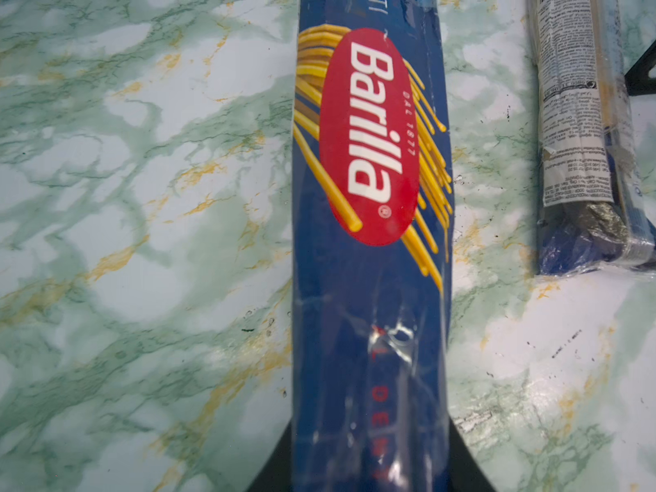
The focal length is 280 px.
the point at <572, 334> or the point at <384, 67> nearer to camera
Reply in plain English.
Between the point at <572, 334> and the point at <384, 67>, the one more in the foreground is the point at <384, 67>.

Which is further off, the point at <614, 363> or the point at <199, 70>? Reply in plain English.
Out of the point at <614, 363> and the point at <199, 70>, the one further from the camera is the point at <199, 70>.

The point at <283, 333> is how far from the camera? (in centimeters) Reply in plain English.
Looking through the camera, the point at <283, 333> is about 17.0 centimetres away.

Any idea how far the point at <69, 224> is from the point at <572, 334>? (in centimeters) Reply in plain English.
Taking depth into account, the point at <69, 224> and the point at <572, 334> are 31.8 centimetres apart.

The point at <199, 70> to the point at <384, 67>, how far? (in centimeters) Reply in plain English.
Between the point at <199, 70> and the point at <384, 67>, the distance is 18.7 centimetres.

